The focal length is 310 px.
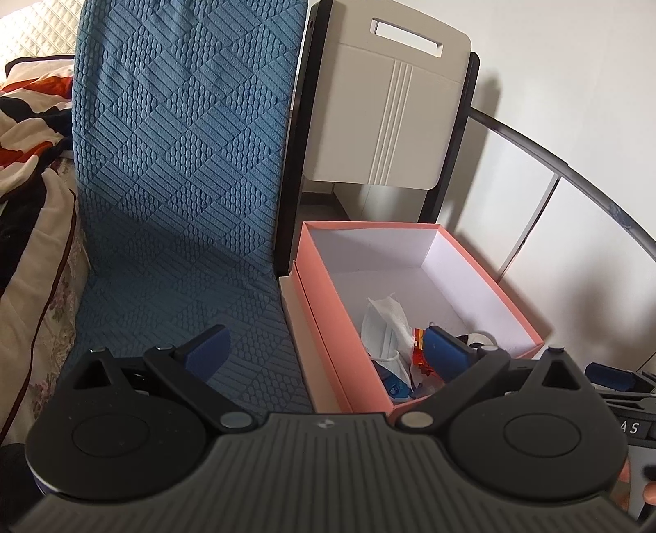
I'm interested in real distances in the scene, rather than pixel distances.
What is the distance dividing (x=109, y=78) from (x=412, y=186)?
22.53 inches

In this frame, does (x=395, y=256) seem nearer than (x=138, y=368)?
No

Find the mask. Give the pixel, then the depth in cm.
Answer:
(380, 327), 41.4 cm

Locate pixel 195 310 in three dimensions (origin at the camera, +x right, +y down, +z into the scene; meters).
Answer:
(-0.211, 0.085, 0.457)

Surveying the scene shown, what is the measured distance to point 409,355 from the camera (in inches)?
14.77

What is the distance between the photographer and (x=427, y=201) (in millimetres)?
641

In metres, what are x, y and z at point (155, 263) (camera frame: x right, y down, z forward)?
(-0.311, 0.011, 0.495)

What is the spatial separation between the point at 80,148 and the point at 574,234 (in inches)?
32.88

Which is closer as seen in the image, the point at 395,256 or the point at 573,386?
the point at 573,386

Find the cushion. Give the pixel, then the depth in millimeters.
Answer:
(179, 164), 421 millimeters

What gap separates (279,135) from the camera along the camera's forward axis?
0.435m

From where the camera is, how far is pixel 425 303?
588mm

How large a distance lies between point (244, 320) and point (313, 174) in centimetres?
26.4

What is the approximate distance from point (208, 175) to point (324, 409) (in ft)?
1.261

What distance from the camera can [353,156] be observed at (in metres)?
0.505

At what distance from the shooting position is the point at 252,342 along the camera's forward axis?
0.436 metres

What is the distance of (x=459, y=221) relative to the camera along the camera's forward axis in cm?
72.2

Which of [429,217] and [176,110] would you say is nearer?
[176,110]

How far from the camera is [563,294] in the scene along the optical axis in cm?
44.3
